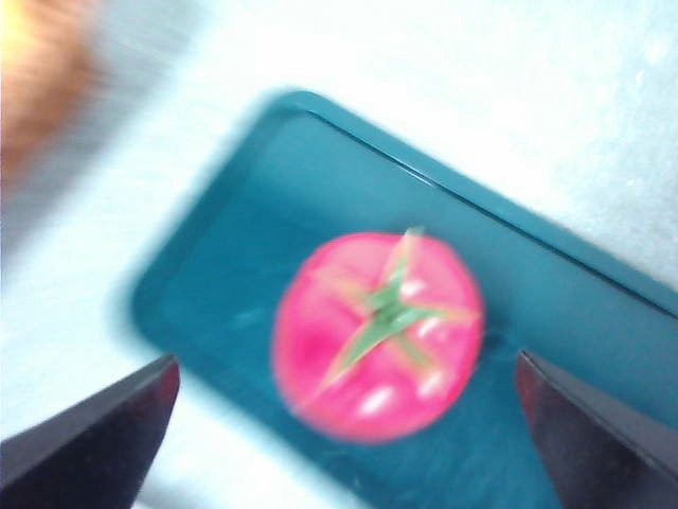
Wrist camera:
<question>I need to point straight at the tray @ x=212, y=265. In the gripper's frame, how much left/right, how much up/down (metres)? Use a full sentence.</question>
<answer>To center the tray @ x=212, y=265 on the tool axis, the gripper moves 0.072 m left and 0.025 m down.</answer>
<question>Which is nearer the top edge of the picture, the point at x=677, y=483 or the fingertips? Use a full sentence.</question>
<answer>The fingertips are closer to the top edge than the point at x=677, y=483.</answer>
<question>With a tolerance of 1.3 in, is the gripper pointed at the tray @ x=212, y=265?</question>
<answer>no</answer>
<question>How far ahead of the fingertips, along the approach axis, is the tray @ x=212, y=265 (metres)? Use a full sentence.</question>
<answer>Along the tool axis, the tray @ x=212, y=265 sits beyond the tool tip by 0.128 m.</answer>
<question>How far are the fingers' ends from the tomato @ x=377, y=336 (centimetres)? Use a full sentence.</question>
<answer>From the end effector fingertips to the tomato @ x=377, y=336 it is 4.5 cm.</answer>
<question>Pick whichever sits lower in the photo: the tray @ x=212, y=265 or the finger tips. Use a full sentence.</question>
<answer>The finger tips are lower in the photo.</answer>
